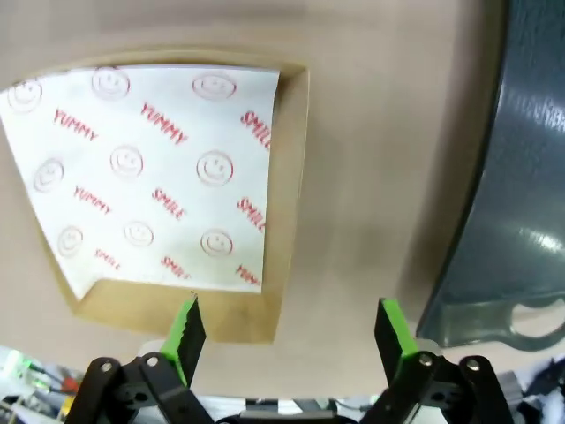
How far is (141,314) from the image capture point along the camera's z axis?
17.7 cm

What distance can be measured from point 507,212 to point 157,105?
0.200 m

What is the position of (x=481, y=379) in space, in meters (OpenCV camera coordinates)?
(0.060, 0.049, 0.075)

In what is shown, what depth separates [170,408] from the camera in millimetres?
69

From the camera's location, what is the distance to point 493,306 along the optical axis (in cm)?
20.3

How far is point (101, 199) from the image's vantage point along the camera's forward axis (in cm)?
14.6

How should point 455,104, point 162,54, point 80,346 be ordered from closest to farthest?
point 162,54 → point 455,104 → point 80,346

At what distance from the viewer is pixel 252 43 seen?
123 millimetres

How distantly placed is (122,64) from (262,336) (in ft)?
0.513

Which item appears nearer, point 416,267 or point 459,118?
point 459,118

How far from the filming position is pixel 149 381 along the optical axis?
0.081m

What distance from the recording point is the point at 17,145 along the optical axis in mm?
105

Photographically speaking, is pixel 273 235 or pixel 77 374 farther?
pixel 77 374

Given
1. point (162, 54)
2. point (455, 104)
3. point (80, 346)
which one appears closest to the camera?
point (162, 54)

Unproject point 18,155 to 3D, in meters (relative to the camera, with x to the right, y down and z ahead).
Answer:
(-0.120, -0.028, 0.107)

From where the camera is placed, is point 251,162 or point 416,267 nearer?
point 251,162

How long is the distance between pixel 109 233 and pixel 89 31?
0.109 metres

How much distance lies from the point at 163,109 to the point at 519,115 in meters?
0.179

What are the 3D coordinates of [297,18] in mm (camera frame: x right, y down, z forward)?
(6, -85, 118)

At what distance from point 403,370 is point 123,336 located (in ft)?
0.707

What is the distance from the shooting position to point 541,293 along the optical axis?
0.206 metres

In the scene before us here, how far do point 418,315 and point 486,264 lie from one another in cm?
6.3

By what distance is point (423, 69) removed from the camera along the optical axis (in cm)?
12.9
